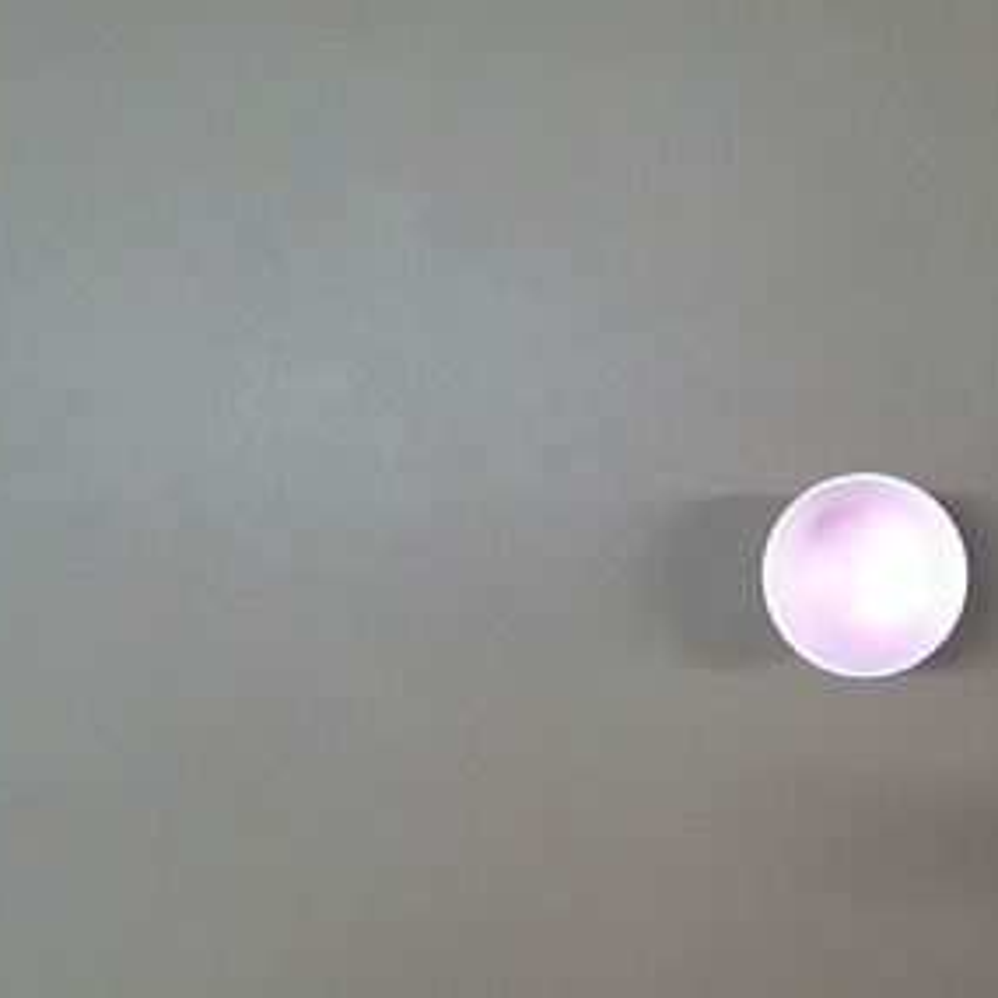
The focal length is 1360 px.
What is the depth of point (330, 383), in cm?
59.5
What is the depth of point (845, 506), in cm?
56.9
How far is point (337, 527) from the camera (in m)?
0.603
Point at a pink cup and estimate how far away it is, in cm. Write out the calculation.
Pixel: (866, 569)
Edge pixels: (864, 474), (864, 677)
Size in the image = 677 - 474 = 203 px
Physical size: about 8.4 cm
Distance = focal length * physical size / size in the image = 1360 * 8.4 / 203 = 56.3 cm
